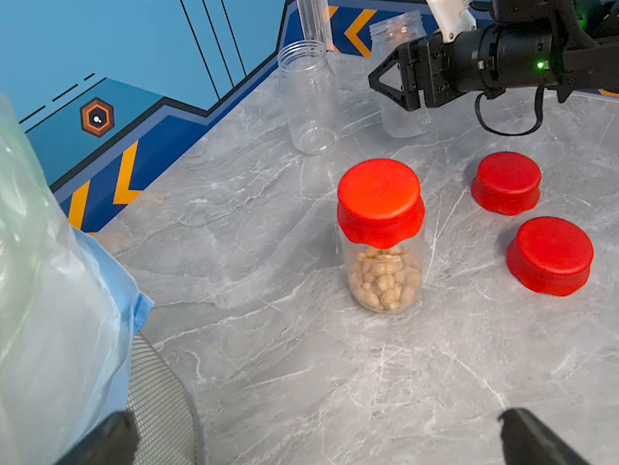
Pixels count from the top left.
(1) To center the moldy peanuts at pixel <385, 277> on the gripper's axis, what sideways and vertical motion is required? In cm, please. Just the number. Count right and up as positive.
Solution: +5.5, -11.5
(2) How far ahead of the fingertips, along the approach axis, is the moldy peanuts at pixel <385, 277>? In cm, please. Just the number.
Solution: 21.6
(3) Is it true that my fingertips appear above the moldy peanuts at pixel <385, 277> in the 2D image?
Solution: no
